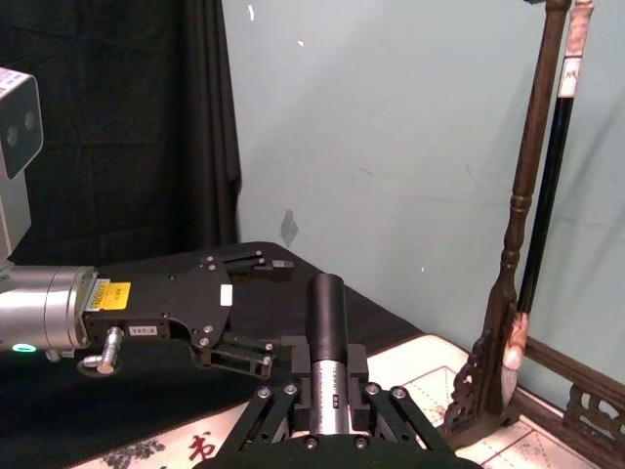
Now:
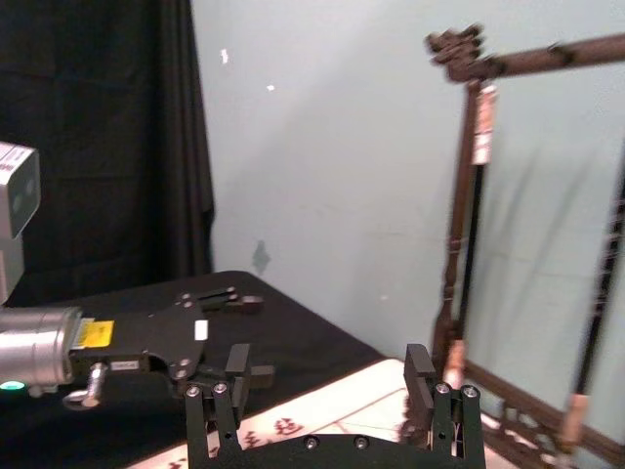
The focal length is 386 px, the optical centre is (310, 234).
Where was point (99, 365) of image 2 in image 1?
[115, 330]
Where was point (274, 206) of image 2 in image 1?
[303, 173]
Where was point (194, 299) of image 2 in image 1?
[219, 262]
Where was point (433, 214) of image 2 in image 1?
[484, 175]
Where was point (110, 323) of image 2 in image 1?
[128, 285]
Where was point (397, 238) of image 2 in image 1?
[441, 204]
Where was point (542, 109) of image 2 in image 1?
out of view
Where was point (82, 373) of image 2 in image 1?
[98, 338]
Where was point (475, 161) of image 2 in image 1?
[561, 93]
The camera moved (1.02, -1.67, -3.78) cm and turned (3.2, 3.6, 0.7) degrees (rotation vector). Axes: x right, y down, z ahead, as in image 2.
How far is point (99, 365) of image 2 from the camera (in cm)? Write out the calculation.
In image 1: (115, 330)
Lens distortion: small
With the camera's turn undone = (115, 330) rotated by (-3.2, -3.6, -0.7) degrees = (81, 360)
Disparity in x = 81 − 99 = -18 px
Pixels from centre = 81 − 310 = -229 px
Depth = (focal length × move right − pixels from centre × move ahead) ÷ disparity = (386 × 1.02 − (-229) × (-3.78)) ÷ (-18) = (393.72 − 865.62) ÷ (-18) = -471.9 ÷ (-18) = 26.2 cm
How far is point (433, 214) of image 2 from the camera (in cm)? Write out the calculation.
In image 1: (484, 175)
Lens distortion: small
With the camera's turn undone = (484, 175) rotated by (-3.2, -3.6, -0.7) degrees = (454, 196)
Disparity in x = 454 − 433 = 21 px
Pixels from centre = 454 − 310 = 144 px
Depth = (focal length × move right − pixels from centre × move ahead) ÷ disparity = (386 × 1.02 − 144 × (-3.78)) ÷ 21 = (393.72 − (-544.32)) ÷ 21 = 938.04 ÷ 21 = 44.7 cm
